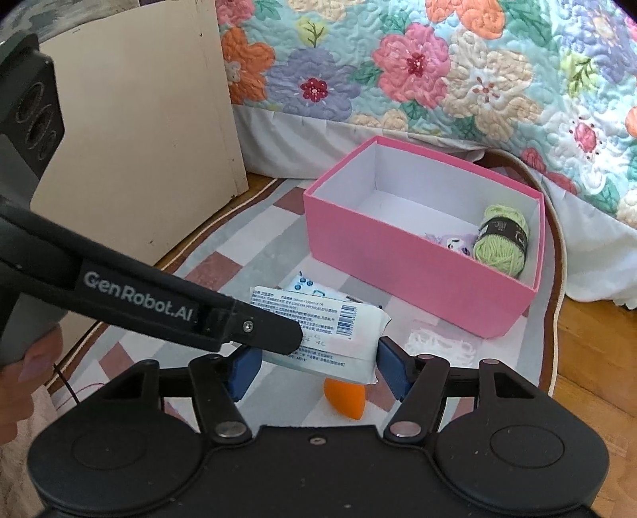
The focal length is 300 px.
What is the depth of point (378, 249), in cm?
32.6
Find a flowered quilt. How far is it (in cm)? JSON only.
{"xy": [438, 72], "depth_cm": 33.9}
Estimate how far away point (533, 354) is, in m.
0.295
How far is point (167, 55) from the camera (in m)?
0.280
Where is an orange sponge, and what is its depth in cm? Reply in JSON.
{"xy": [344, 401], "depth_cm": 26.0}
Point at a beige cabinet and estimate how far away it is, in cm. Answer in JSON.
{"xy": [139, 120], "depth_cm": 30.2}
